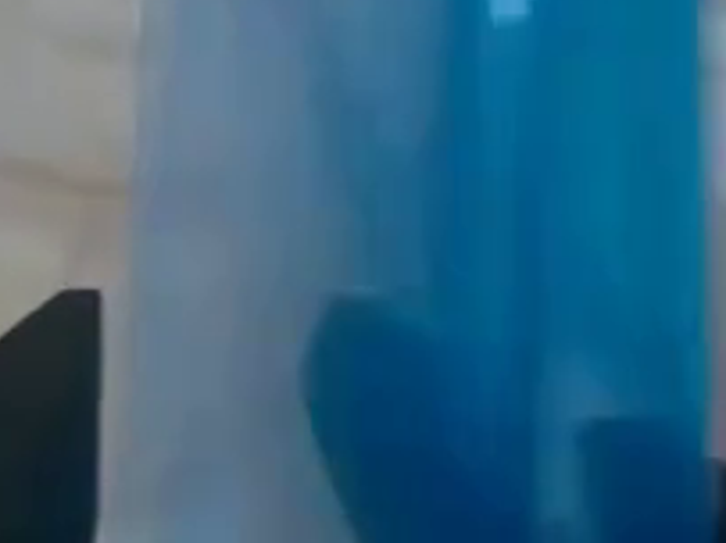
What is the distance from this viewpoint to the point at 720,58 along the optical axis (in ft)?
0.576

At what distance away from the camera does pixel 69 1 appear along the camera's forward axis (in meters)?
0.197

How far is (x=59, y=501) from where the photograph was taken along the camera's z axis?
0.080m

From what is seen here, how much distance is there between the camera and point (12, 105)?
200mm
